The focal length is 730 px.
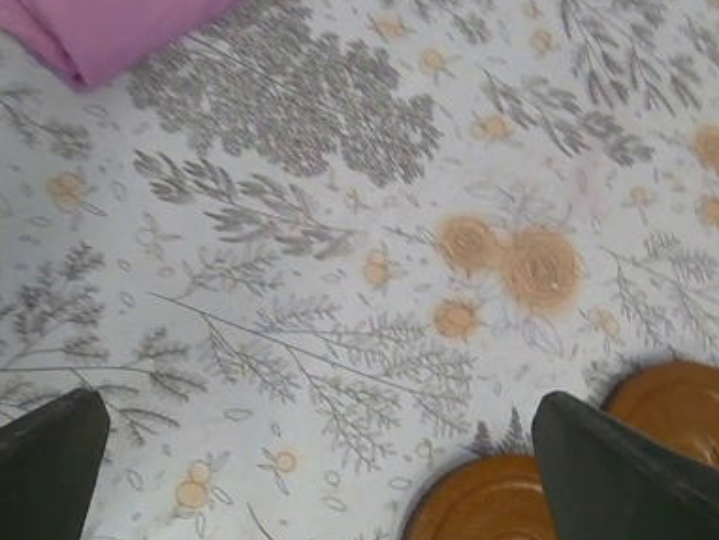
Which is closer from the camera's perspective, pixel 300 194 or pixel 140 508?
pixel 140 508

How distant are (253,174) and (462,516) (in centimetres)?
18.2

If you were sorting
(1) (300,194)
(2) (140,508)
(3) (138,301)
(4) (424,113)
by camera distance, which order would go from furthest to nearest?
(4) (424,113), (1) (300,194), (3) (138,301), (2) (140,508)

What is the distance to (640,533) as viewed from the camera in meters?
0.101

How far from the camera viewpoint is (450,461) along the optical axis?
1.102ft

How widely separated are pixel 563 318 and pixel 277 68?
0.617 ft

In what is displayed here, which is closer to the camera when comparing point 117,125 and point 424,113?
point 117,125

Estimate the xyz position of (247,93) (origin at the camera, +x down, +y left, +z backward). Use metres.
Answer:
(-0.084, 0.053, -0.352)

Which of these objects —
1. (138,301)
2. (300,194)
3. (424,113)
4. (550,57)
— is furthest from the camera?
(550,57)

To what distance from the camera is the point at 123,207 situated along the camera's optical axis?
1.054 ft

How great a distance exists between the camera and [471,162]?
1.241 ft

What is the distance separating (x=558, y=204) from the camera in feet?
1.271

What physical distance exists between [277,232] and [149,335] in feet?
0.245

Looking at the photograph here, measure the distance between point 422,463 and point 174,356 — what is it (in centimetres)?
12.2

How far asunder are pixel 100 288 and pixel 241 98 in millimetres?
112

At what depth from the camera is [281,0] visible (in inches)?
14.54

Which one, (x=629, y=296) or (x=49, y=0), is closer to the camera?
(x=49, y=0)

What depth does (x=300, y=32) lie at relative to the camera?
1.208 feet

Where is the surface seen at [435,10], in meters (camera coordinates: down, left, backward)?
(-0.136, -0.040, -0.395)

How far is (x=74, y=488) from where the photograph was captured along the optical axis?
0.427 ft

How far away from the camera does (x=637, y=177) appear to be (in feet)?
1.334

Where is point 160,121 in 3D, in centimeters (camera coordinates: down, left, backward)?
(-6.8, 9.1, -33.6)

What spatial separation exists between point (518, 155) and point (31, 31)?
9.39 inches
